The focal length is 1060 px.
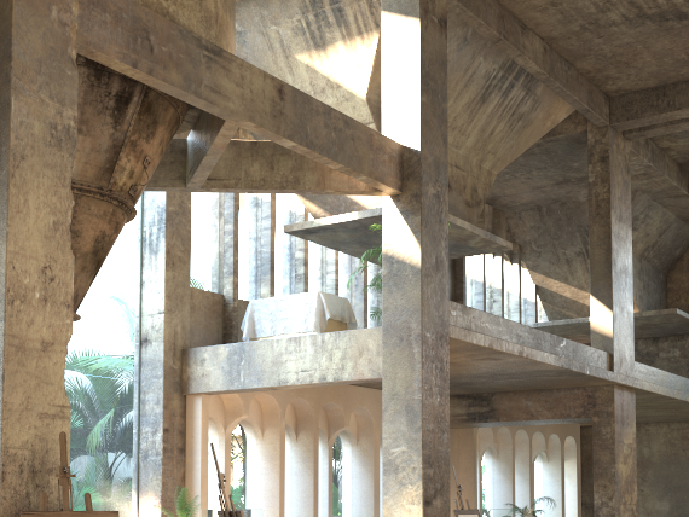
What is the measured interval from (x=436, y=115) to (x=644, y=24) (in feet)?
16.9

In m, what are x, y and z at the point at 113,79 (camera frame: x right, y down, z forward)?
(-2.35, -1.79, 11.26)

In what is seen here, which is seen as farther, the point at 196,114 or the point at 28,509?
the point at 196,114

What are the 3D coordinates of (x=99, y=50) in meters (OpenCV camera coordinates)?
(-2.23, -1.87, 10.11)

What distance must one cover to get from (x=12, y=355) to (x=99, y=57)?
3.56 meters

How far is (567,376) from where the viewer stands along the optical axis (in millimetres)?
18404

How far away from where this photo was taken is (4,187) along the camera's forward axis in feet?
26.1

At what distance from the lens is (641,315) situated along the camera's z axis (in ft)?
84.2

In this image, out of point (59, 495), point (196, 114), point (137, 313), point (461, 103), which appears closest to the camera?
point (59, 495)

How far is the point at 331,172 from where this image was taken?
1425 cm

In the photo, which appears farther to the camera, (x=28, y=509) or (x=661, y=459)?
(x=661, y=459)

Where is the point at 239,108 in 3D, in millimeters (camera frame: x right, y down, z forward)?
(-1109, -1570, 11687)

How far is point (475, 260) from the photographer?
2539 centimetres

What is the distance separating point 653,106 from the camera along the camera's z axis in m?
20.3

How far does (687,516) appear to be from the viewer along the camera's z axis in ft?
89.2

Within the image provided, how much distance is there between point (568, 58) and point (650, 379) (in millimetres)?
6791

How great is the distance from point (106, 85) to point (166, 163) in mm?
2971

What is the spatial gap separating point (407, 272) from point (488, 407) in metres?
7.81

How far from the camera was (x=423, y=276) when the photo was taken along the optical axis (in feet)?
45.6

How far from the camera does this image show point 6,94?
8.10 m

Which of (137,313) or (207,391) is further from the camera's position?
(137,313)

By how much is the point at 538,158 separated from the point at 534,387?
5214mm

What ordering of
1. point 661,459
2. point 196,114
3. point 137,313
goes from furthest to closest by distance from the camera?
1. point 137,313
2. point 661,459
3. point 196,114
